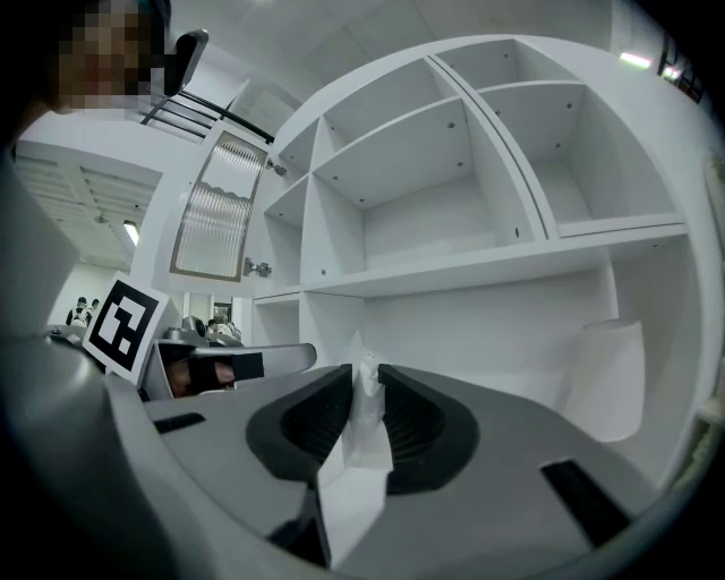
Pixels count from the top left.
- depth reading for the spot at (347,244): 504 mm
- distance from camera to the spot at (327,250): 432 mm
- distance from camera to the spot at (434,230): 453 mm
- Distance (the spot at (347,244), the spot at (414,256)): 200 mm
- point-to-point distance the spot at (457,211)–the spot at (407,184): 168 mm
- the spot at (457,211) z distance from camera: 421 mm
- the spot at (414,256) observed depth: 480 mm
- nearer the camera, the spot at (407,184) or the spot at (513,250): the spot at (513,250)
